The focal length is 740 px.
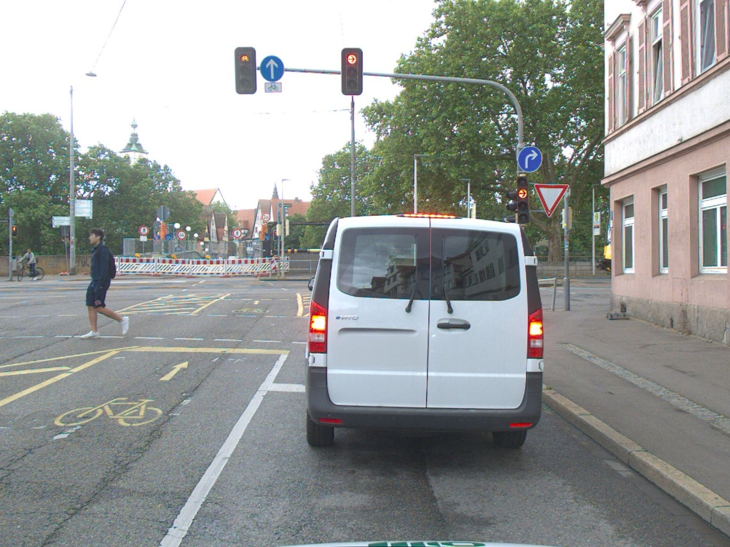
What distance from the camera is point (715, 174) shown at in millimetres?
13306

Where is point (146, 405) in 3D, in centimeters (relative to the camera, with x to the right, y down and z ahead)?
(-227, 131, 773)

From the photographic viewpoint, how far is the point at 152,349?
11924mm

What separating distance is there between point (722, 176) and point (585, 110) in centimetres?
3255

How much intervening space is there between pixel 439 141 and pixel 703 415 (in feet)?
119

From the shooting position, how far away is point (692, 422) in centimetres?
690

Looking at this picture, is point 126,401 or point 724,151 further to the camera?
point 724,151

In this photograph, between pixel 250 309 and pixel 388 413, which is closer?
pixel 388 413

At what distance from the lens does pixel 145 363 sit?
1057 cm

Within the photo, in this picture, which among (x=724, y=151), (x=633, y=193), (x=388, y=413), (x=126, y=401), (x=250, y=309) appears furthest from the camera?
(x=250, y=309)

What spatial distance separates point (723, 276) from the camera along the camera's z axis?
1270 cm

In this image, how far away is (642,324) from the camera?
15628 mm

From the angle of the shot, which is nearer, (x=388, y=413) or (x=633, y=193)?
(x=388, y=413)

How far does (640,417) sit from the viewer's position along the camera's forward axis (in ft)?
23.1

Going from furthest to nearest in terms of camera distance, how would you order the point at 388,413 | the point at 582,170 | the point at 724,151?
the point at 582,170 → the point at 724,151 → the point at 388,413

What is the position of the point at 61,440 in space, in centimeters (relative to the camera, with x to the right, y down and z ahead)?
(-258, 135, 636)

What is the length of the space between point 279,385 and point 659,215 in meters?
10.6

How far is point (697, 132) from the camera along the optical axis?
13541 millimetres

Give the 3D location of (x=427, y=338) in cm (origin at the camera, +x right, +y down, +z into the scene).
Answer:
(46, 46, 543)

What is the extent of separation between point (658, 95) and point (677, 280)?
159 inches

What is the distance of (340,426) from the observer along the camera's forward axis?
5.36m

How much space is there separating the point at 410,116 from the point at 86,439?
3809 centimetres

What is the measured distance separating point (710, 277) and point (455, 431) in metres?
9.70
